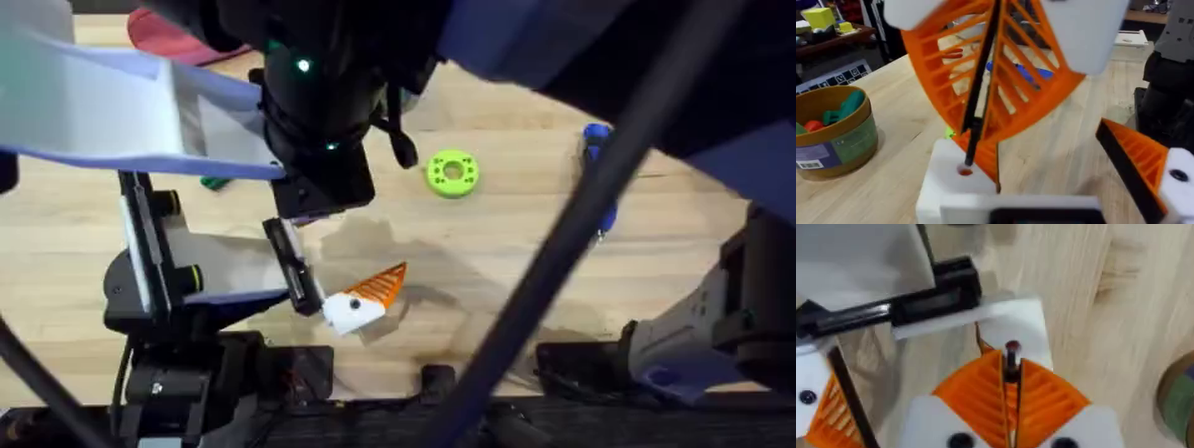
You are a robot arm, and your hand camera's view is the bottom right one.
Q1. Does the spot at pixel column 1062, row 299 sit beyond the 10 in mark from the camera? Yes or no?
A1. Yes.

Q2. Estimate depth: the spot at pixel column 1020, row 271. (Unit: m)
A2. Around 0.40 m.

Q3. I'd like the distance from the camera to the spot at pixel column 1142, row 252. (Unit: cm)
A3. Approximately 42 cm.

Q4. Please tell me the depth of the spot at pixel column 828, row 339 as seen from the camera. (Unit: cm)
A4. Maybe 23 cm.

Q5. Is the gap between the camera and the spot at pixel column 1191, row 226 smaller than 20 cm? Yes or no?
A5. No.

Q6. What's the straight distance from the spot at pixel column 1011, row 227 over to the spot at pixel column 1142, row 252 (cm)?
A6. Straight line: 16 cm.

